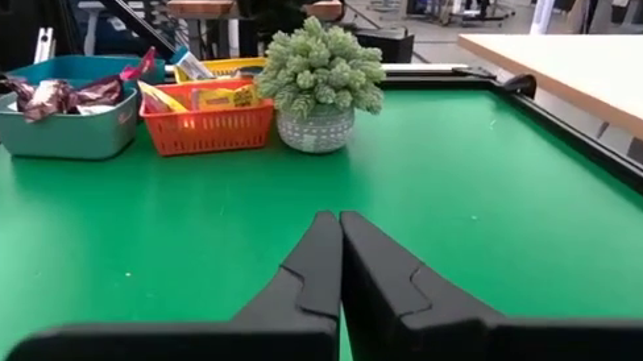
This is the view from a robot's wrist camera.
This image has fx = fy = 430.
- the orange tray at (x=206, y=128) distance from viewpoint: 19.0 inches
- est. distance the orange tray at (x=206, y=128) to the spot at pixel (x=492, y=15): 180.7 inches
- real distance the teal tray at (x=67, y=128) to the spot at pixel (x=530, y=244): 18.9 inches
